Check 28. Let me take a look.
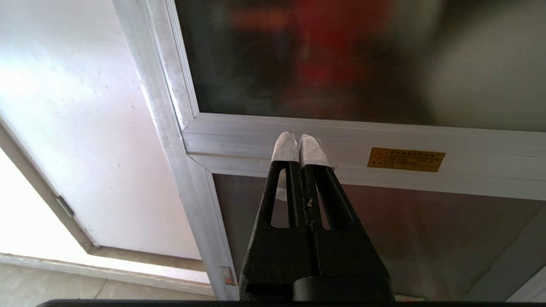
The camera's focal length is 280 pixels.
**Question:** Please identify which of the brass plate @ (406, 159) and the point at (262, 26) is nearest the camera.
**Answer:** the point at (262, 26)

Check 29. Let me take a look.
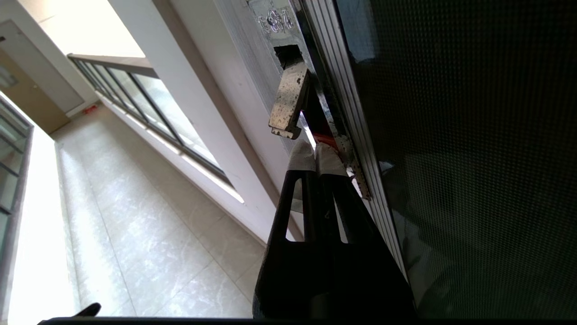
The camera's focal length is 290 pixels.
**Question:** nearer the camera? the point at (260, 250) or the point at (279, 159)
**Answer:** the point at (279, 159)

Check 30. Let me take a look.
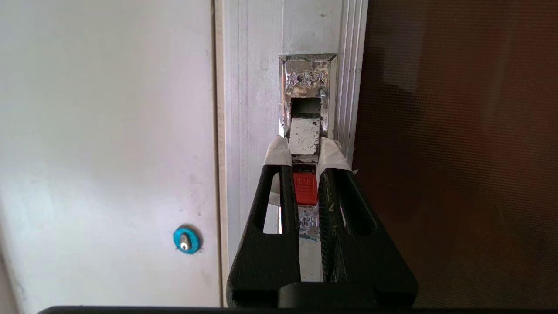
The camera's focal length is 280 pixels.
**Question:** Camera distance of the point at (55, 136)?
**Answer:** 18.4 inches

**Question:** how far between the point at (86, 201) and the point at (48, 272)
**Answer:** 7.7 inches

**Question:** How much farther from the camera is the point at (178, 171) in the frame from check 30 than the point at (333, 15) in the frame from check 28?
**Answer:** 6.3 inches

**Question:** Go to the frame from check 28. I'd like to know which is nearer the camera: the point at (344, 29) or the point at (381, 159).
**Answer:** the point at (344, 29)

